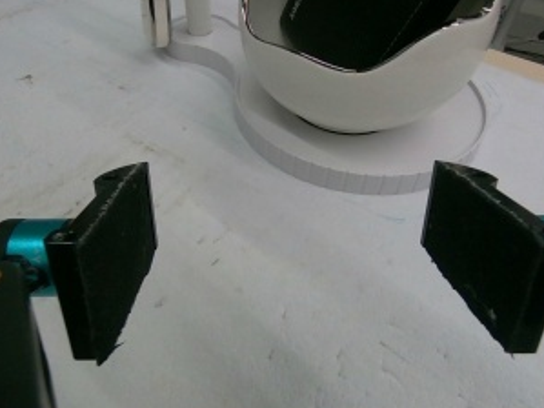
[request] Is it the case that the bowl at x=364, y=91 lies farther from the camera than the surface at x=468, y=168? True or false?
[reply] true
[request] As seen in the photo, which lies farther from the camera: the surface at x=272, y=181 or the surface at x=524, y=334?
[reply] the surface at x=272, y=181
[request] In this image, which is closer: the surface at x=279, y=214 or the surface at x=483, y=339?
[reply] the surface at x=483, y=339
[request] Please tell me the depth of the surface at x=219, y=250 as seen from the camera.
[reply] around 0.195 metres
[request] distance from camera to the surface at x=413, y=310?
[reply] around 0.180 metres
